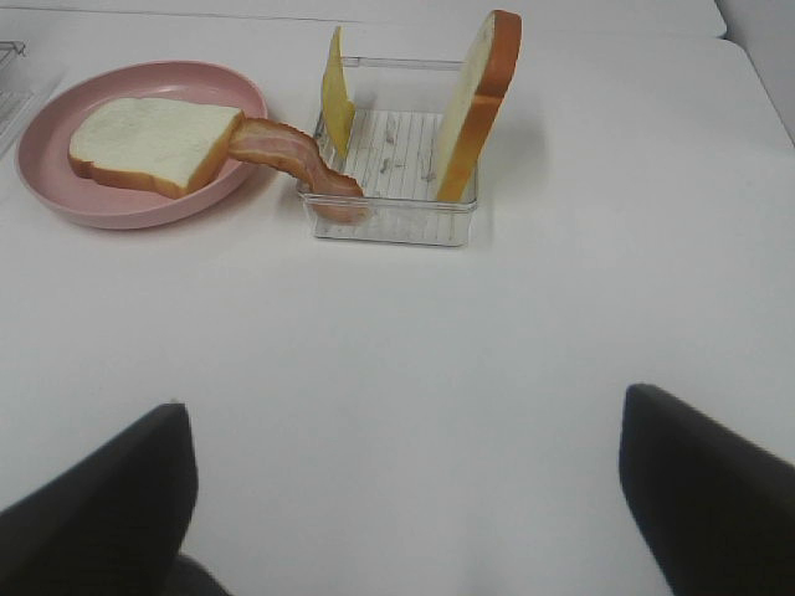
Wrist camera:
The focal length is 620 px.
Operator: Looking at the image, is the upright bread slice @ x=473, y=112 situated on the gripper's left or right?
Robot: I'd say right.
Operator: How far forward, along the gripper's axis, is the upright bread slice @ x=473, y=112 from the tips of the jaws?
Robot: The upright bread slice @ x=473, y=112: 12.9 in.
